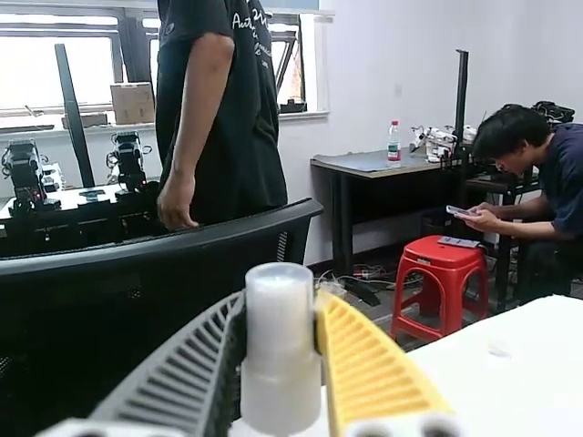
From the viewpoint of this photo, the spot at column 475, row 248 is 1.64 metres away.
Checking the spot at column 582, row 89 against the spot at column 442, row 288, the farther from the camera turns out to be the spot at column 582, row 89.
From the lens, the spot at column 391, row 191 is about 2.29 metres away.
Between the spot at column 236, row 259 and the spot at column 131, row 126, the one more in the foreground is the spot at column 236, row 259.
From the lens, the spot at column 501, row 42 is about 2.49 metres away.
